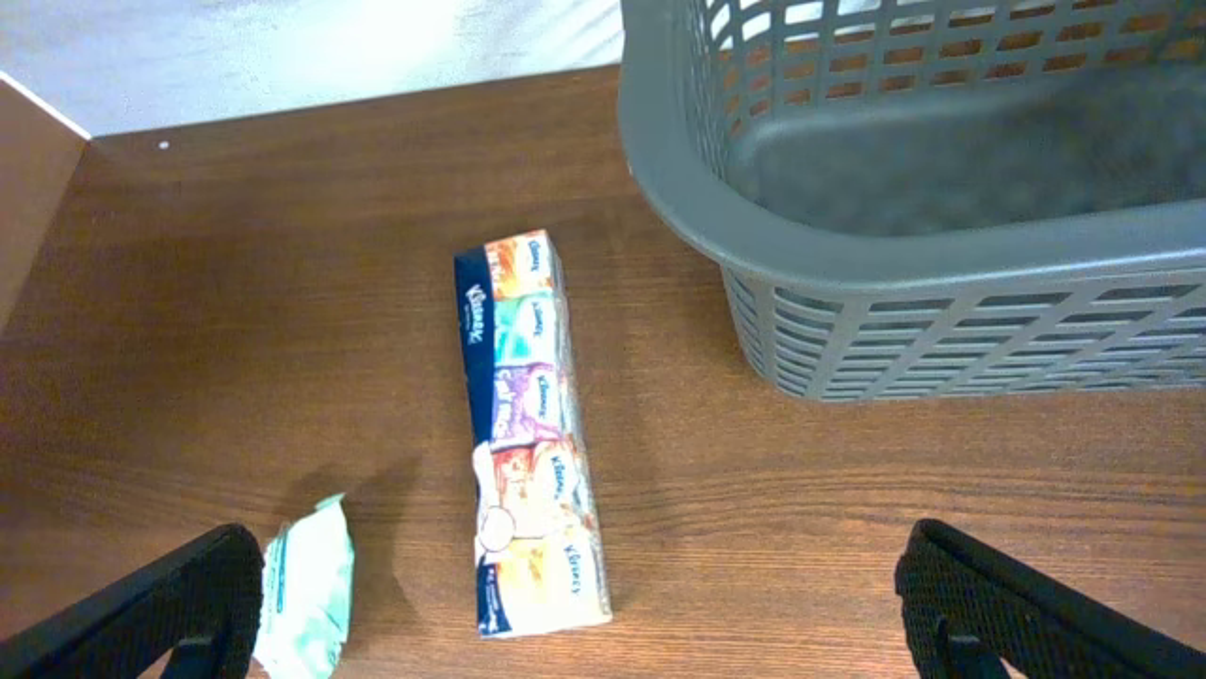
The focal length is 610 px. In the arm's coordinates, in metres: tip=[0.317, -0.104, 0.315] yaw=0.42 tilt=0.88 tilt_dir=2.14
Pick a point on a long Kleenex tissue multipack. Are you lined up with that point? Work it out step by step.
Long Kleenex tissue multipack: at (537, 547)
Spot straight below the gripper: (696, 597)
Offset right in the picture ~ -0.087 m
Offset up in the picture ~ 0.026 m
Picture right, in the arm's axes = (cos(yaw), sin(yaw)) = (cos(0.42), sin(0.42)) = (0.913, 0.408)
Picture up, in the arm's axes = (-sin(yaw), cos(yaw)) = (-0.408, 0.913)
Move = offset right * picture right + offset up * picture up = -0.087 * (0.913, 0.408) + 0.026 * (-0.408, 0.913) = (-0.090, -0.012) m
Goal = tip + move = (0.317, -0.104) + (-0.090, -0.012) = (0.227, -0.116) m
Length of the move = sqrt((-0.090)**2 + (-0.012)**2) = 0.091 m
Lined up (within 0.02 m)? 0.091 >= 0.02, so no
